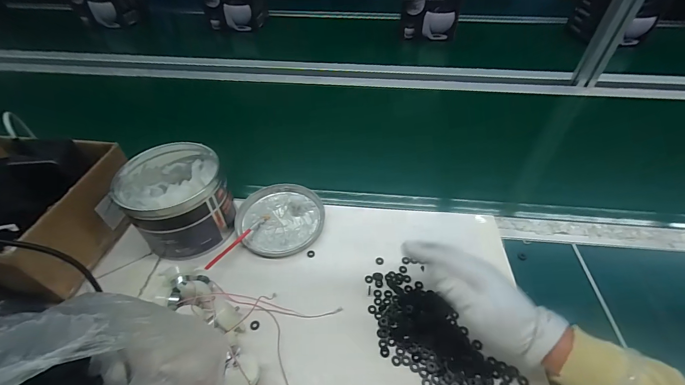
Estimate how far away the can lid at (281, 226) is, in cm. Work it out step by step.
Opposite edges: (234, 219), (324, 219)
Real size ≈ 13.6 cm
Apparent size = 324 - 234 = 90 px
Focal length ≈ 320 px
Depth = focal length × real size / apparent size = 320 × 13.6 / 90 = 48.4 cm
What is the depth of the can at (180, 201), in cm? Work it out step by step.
Opposite edges: (109, 197), (233, 197)
Real size ≈ 17.0 cm
Apparent size = 233 - 109 = 124 px
Depth = focal length × real size / apparent size = 320 × 17.0 / 124 = 43.9 cm
